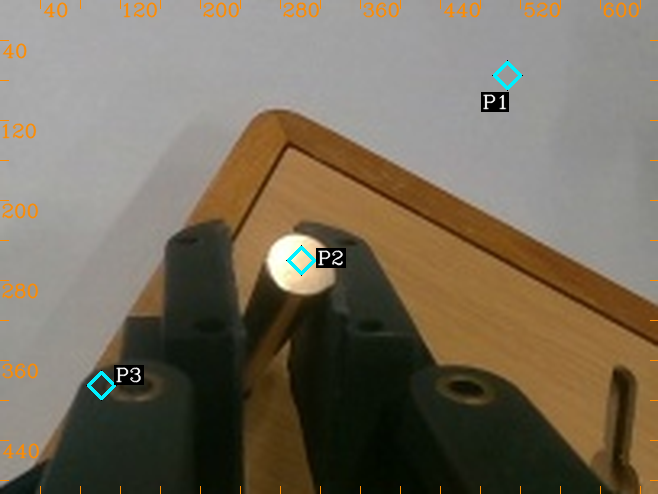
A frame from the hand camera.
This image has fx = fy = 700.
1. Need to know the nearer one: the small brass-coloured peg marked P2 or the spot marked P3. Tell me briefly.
The spot marked P3.
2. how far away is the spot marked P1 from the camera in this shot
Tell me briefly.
22 centimeters from the camera.
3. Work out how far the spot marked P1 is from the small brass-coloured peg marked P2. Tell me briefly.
approx 15 centimeters
